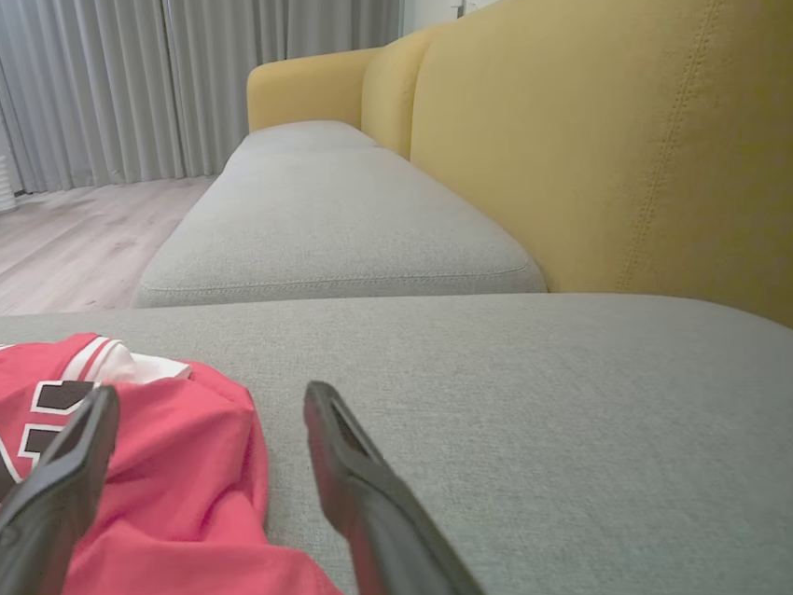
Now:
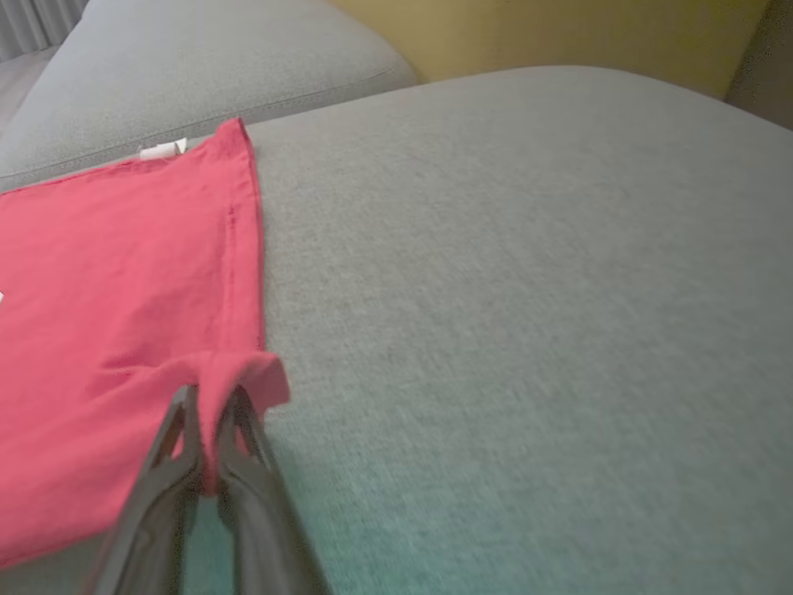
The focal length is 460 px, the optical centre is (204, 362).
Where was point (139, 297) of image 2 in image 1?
hidden
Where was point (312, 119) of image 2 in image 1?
[460, 308]
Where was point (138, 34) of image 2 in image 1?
[285, 193]
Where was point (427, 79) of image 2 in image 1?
[554, 282]
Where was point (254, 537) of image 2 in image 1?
on the gripper
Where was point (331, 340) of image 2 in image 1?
[505, 528]
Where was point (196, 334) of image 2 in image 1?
hidden
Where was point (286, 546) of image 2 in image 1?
on the gripper
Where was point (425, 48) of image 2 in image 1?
[556, 255]
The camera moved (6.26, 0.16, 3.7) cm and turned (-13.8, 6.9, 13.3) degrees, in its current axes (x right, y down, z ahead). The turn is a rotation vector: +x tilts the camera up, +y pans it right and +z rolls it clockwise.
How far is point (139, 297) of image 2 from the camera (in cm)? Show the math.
In image 1: hidden, so can't triangulate
Estimated depth ≈ 20.5 cm
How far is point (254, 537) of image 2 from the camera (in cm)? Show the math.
In image 1: it moves with the camera, so can't triangulate
Estimated depth ≈ 6.8 cm
